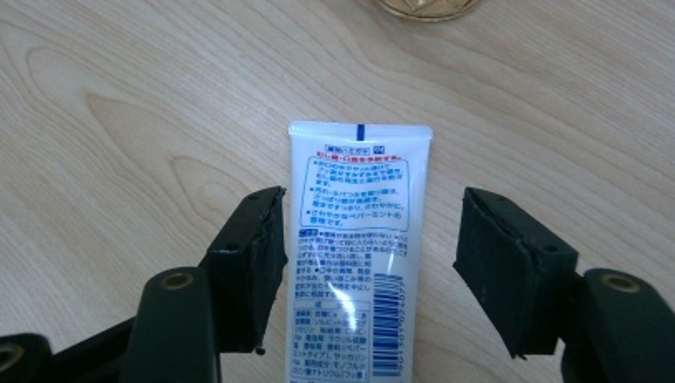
- Let me know the depth of the white tube at pixel (360, 241). Measure in millimeters. Return JSON.
- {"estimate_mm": 143}
- how far apart point (237, 305) and the white tube at pixel (360, 241)
Measure in millimeters. Return JSON.
- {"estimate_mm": 77}
- From the camera, how far is point (400, 329), in millimeters? Return JSON.
- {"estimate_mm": 135}
- From this vantage point, how far off is point (90, 148), in millimeters? Return JSON.
- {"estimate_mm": 167}
- Give me the range from the camera to point (458, 347). Measure in millimeters. Return JSON.
- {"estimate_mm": 141}
- Point (456, 110) is how far from point (90, 148), in millimeters? Return JSON.
- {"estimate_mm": 170}
